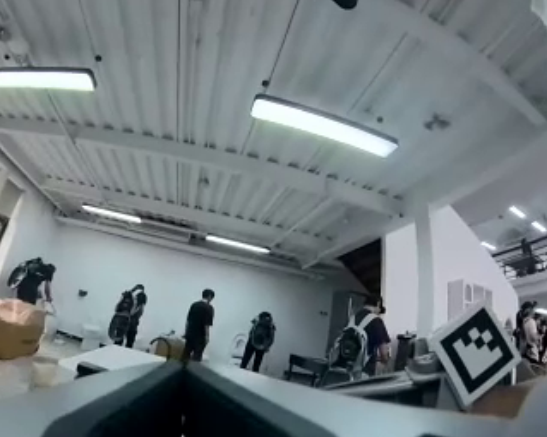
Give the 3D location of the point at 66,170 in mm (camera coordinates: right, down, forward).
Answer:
(-3191, -856, 3202)

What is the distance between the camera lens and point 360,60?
179.2cm

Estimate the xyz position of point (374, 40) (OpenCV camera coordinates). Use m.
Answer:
(0.739, -1.167, 1.634)

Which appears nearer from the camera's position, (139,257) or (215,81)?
(215,81)

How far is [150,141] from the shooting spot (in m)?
2.558

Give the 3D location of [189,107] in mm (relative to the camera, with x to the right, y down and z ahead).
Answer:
(-720, -1051, 2236)

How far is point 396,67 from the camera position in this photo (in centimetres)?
181.0

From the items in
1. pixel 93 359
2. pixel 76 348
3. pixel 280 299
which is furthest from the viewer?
pixel 280 299

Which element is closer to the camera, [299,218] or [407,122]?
[407,122]

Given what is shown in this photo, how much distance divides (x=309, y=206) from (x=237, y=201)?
3.379ft

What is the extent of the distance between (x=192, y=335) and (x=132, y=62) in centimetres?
325.4

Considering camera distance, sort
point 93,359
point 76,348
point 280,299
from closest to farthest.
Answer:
1. point 93,359
2. point 76,348
3. point 280,299

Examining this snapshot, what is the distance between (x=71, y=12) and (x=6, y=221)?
3815mm

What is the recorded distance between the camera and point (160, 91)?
2.058m

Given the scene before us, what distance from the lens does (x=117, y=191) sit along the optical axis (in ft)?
12.413

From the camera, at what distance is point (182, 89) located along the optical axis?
2.053 metres

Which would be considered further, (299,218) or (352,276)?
(352,276)

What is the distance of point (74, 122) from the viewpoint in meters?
2.304

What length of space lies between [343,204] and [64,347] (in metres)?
4.807

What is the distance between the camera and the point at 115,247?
156.34 inches

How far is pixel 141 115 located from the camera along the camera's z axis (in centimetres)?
231.1

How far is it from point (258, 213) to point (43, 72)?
10.892 ft

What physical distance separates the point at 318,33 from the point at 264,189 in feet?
6.848
